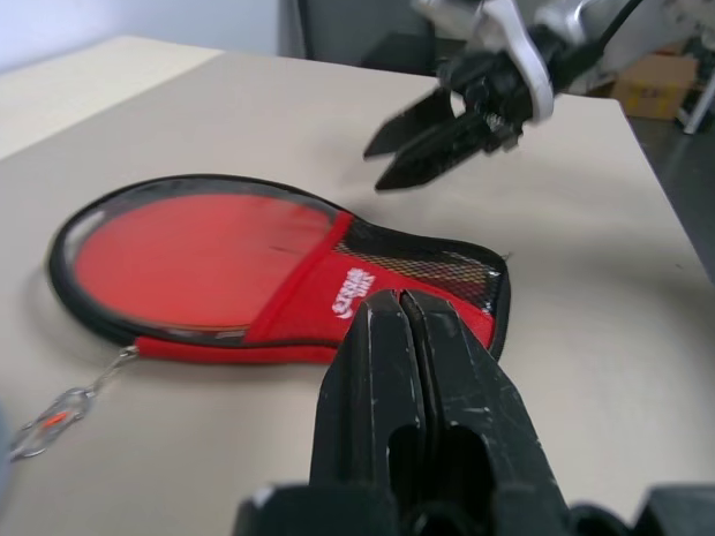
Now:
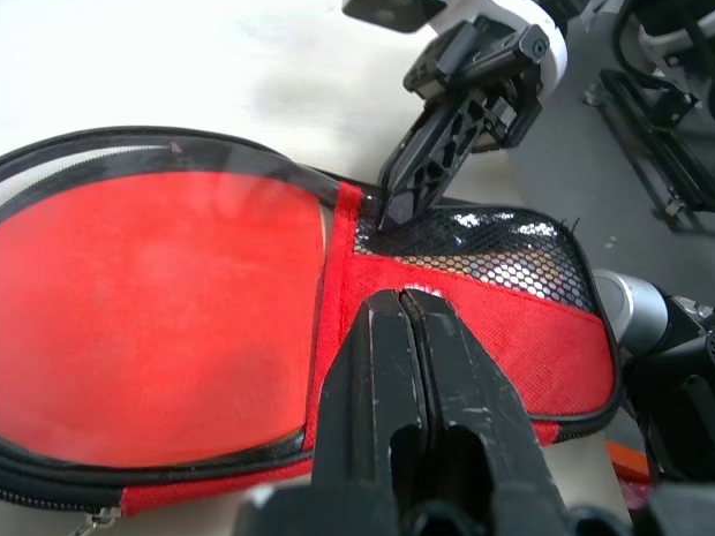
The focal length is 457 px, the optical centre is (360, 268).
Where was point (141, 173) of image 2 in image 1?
hidden
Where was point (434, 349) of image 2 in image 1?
on the gripper
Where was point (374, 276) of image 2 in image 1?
hidden
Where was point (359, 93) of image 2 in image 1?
[566, 255]
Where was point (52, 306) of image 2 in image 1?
hidden
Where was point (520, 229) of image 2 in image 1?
moved
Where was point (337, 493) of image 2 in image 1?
on the gripper
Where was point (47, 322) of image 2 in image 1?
hidden
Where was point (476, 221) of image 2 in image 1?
moved
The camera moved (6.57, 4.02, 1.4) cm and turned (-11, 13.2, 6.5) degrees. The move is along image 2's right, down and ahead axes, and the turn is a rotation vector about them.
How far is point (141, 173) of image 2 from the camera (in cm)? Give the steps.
Same point in image 1: hidden, so can't triangulate
Depth ≈ 19.8 cm
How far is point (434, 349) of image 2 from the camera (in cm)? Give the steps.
Same point in image 1: it moves with the camera, so can't triangulate
Depth ≈ 7.0 cm
